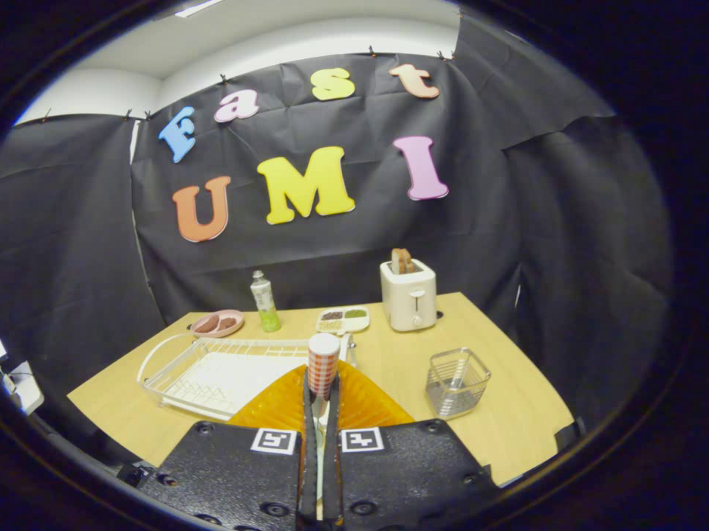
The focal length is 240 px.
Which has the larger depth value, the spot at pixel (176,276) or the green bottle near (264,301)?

The spot at pixel (176,276).

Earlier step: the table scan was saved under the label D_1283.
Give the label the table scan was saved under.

D_1283

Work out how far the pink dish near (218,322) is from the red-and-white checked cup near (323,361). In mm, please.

822mm.

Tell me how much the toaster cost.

Can't tell from the photo.

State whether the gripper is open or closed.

Closed, or nearly so.

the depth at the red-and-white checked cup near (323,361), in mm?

92mm.

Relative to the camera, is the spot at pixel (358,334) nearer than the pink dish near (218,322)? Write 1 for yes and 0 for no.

1

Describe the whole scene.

A gripper with orange parts and black-and-white markers reaches over a light wooden table set with a white wire rack, a bottle, food dishes, a white toaster holding bread and a metal wire basket. A red-and-white patterned cup-like item is at the gripper's tips. Behind the table, colourful letters spelling "Fast UMI" hang on black cloth.

